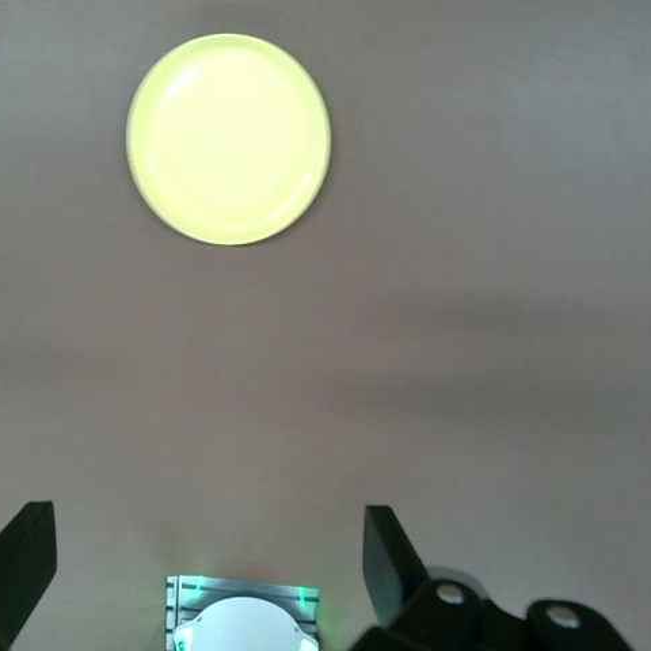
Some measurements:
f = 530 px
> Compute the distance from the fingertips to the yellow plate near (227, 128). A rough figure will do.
406 mm
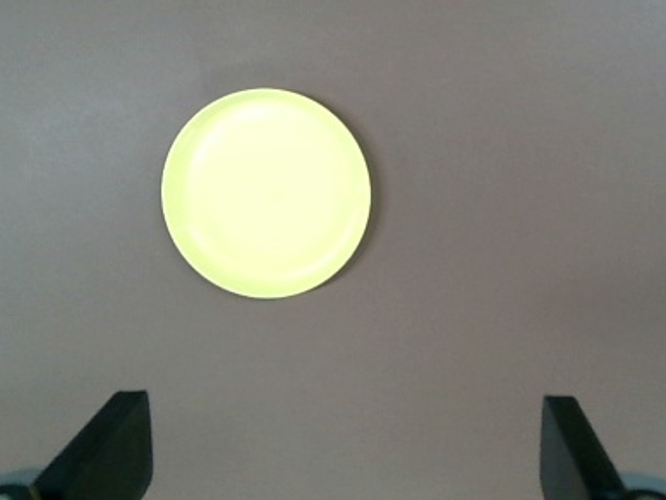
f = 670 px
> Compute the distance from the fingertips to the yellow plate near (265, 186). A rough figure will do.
443 mm
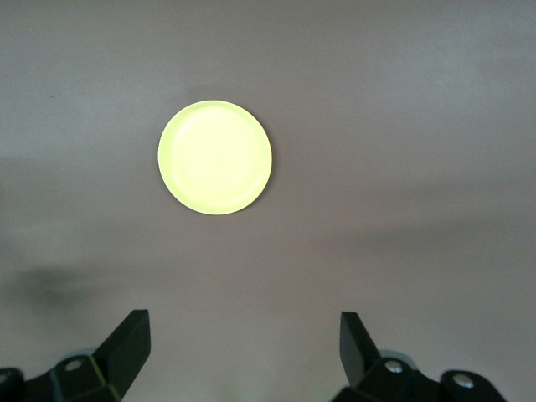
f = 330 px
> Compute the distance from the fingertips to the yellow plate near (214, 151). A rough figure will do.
402 mm
